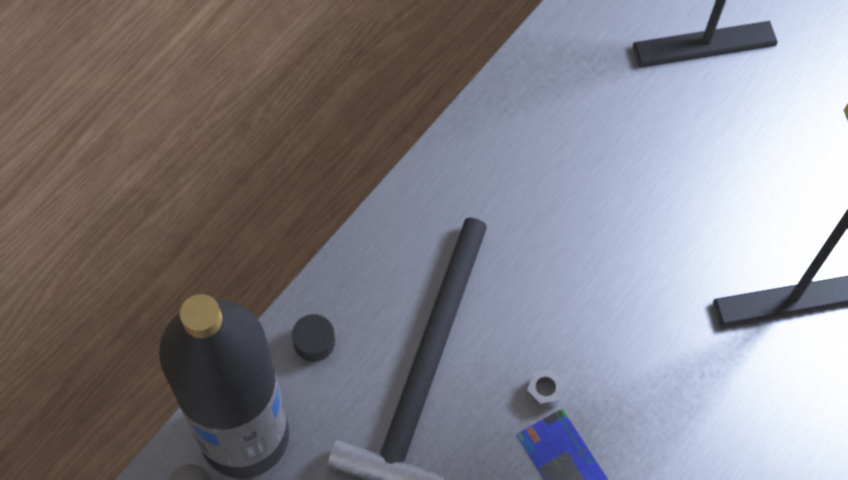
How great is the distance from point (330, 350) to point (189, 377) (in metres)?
0.284

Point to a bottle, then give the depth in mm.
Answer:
[226,385], 1055 mm

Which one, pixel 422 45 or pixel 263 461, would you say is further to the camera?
pixel 422 45

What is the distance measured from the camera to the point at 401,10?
2.389 metres

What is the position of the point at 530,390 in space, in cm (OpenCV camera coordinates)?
(10.4, 14.7, 129.5)

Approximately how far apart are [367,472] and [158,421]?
2.876 feet

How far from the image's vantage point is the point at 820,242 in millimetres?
1388

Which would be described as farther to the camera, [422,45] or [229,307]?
[422,45]

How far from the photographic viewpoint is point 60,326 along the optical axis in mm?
2116

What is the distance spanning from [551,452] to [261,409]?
0.310m

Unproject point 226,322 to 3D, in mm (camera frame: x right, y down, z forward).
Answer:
(-155, 65, 1036)

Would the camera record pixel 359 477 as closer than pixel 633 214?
Yes

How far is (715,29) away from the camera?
57.31 inches

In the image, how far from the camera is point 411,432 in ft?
4.175

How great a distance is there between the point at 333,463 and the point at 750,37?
0.671 m

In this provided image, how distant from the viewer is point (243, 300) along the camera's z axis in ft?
7.019

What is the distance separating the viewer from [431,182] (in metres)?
1.413

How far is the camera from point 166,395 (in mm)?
2068
